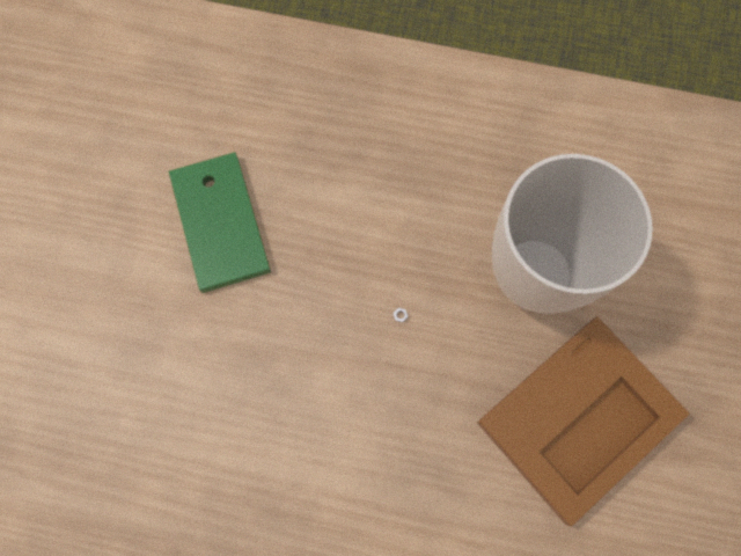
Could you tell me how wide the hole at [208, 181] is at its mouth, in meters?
0.010

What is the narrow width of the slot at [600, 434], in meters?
0.040

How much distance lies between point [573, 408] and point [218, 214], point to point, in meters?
0.311

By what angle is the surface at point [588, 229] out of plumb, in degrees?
10

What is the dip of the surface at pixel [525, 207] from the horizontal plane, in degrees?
82

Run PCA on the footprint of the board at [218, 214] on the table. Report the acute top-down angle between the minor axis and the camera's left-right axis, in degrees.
17

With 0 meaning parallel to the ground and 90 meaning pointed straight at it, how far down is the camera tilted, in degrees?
75

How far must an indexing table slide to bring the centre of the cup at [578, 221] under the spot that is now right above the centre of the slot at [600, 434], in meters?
0.130

